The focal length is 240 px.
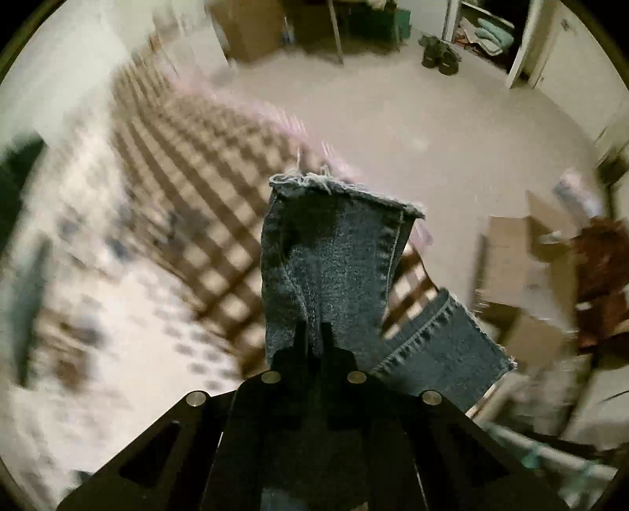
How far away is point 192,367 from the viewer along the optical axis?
1.006 ft

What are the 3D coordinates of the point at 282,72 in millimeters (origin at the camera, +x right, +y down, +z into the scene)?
(-104, -725, 687)

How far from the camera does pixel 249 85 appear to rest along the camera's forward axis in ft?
2.303

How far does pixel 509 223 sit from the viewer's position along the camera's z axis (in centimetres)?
34.5

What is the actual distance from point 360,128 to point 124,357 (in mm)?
707

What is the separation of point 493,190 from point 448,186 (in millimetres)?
111

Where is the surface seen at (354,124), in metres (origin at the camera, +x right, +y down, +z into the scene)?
(0.105, -0.346, 0.510)

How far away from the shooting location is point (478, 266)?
13.70 inches

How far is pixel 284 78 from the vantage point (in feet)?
2.179

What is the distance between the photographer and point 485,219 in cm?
36.7

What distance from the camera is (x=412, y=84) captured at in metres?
0.534

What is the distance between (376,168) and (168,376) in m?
0.540

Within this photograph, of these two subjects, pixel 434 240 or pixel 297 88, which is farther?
pixel 297 88

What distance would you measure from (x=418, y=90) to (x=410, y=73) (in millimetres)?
129

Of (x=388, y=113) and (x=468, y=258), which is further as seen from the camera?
(x=388, y=113)

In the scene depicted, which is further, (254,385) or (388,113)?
(388,113)

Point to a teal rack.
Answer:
(550, 451)

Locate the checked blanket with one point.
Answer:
(204, 188)

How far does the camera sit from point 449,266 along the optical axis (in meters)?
0.362
